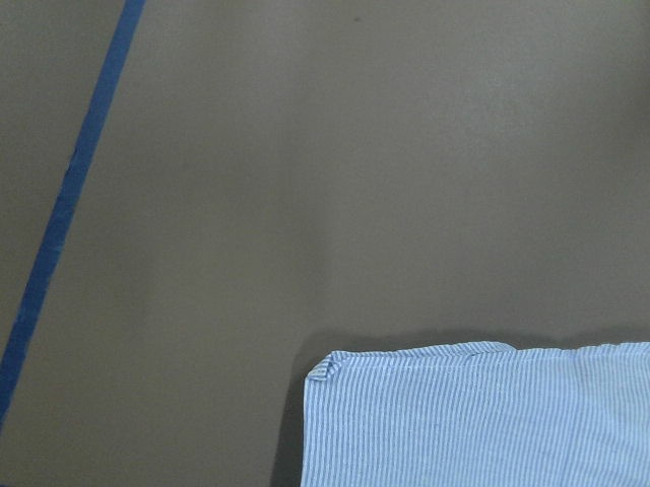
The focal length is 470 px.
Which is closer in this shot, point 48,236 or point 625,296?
point 48,236

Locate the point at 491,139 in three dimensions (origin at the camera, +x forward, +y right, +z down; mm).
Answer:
(276, 97, -62)

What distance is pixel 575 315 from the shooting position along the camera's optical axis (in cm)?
26.8

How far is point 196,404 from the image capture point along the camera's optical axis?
23.1 centimetres

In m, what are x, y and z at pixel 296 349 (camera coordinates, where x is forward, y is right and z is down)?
(0.242, -0.015, 0.053)

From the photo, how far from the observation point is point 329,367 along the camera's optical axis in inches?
9.18

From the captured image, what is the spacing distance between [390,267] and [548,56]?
0.168 m

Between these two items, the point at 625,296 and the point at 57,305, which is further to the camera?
the point at 625,296

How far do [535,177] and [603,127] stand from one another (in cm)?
5.8

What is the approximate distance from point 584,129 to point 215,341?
0.248 meters

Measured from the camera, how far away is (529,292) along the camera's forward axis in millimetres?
266

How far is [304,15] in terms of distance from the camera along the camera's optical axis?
27.0cm

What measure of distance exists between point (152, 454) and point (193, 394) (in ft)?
0.107

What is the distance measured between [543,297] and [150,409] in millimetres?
217

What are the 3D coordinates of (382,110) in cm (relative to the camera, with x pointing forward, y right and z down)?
(26.9, 3.2, -7.8)

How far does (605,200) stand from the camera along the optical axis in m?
0.281

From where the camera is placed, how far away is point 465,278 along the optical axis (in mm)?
261

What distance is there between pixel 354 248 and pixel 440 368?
0.250 feet

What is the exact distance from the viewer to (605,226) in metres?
0.279

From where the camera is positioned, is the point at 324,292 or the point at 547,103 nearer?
the point at 324,292

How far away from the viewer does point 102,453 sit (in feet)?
0.728
